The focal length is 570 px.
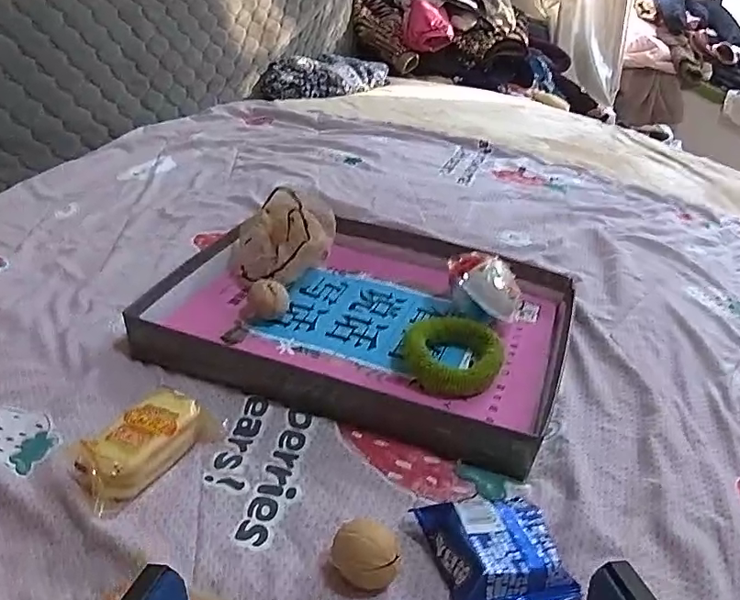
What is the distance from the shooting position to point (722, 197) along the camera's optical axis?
1.05 meters

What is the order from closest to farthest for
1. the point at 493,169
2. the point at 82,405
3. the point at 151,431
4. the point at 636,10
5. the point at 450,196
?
the point at 151,431 → the point at 82,405 → the point at 450,196 → the point at 493,169 → the point at 636,10

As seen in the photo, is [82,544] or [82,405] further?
[82,405]

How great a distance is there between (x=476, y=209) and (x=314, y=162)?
24.0cm

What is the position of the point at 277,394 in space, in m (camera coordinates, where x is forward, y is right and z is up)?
(0.362, -0.060, -0.061)

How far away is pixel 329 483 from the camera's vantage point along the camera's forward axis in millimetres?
301

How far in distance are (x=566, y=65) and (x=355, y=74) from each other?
1134 mm

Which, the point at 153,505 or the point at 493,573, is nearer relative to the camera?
the point at 493,573

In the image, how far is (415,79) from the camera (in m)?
1.82

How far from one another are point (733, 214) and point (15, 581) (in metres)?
1.21

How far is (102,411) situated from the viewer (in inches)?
13.16

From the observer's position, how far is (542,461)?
0.33 metres

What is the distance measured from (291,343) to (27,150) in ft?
2.17

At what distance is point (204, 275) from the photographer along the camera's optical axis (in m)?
0.48

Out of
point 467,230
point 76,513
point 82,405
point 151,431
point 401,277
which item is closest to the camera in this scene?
point 76,513

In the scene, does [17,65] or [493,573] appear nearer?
[493,573]

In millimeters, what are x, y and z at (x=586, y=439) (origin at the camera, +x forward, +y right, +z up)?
(350, 145, -90)

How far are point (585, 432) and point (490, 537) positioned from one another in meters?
0.15

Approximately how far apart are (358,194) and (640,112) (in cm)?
227.3

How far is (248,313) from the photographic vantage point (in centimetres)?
44.6

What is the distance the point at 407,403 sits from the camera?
32.6 cm

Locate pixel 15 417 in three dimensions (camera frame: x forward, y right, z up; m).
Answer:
(0.315, -0.236, -0.066)

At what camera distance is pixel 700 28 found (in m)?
2.30
